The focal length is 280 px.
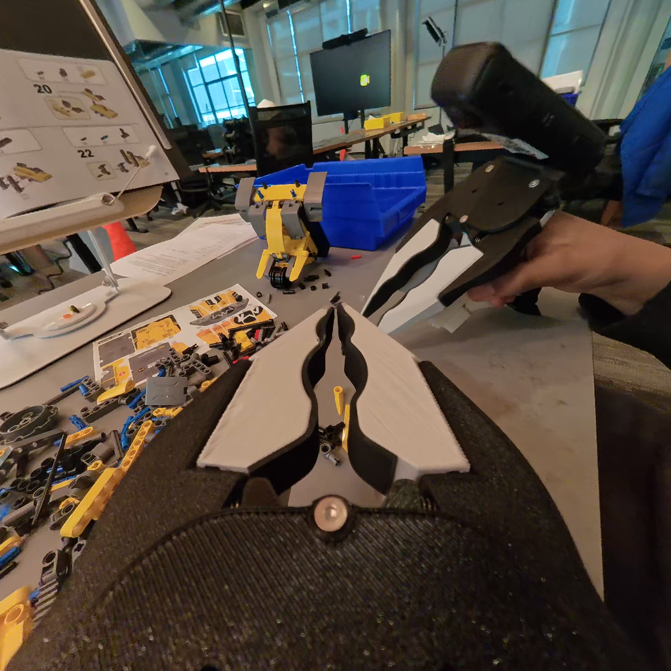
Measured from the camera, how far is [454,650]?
38 mm

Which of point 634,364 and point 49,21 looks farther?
point 634,364

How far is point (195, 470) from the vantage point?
63mm

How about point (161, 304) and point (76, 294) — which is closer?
point (161, 304)

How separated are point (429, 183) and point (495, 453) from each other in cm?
443.8

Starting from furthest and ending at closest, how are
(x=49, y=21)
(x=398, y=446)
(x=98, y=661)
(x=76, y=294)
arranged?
(x=76, y=294)
(x=49, y=21)
(x=398, y=446)
(x=98, y=661)

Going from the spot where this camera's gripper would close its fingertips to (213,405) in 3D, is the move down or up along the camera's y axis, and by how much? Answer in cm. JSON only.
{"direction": "down", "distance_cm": 3.4}

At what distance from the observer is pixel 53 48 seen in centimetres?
28.2

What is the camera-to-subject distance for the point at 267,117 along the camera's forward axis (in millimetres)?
1737

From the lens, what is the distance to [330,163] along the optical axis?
2.015ft

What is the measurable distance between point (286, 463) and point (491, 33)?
7237 mm

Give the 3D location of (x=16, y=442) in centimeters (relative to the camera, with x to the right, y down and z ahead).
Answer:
(-24.3, 8.1, 21.4)

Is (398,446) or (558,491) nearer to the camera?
(398,446)

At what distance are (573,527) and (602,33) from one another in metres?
6.76

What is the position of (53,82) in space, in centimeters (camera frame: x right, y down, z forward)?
(-28.0, -25.1, 28.0)

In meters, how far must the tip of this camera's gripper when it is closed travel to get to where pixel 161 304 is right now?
0.36

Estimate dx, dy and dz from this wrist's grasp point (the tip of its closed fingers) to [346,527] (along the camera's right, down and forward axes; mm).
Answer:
(2, 49, -101)

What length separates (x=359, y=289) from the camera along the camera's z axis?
36.9 centimetres

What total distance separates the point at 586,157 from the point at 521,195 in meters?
0.04

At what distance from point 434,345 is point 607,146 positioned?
6.267 feet

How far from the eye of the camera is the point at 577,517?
0.15 metres

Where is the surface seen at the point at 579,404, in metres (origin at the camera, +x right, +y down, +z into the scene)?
(0.174, 0.049, 0.200)

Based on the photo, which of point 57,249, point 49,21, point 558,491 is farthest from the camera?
point 57,249

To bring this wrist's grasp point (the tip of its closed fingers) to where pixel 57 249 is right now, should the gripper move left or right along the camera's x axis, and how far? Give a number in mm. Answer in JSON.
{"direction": "left", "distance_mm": 3271}

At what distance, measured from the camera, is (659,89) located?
1.17m

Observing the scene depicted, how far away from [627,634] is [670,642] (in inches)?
0.61

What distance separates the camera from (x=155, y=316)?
1.247 ft
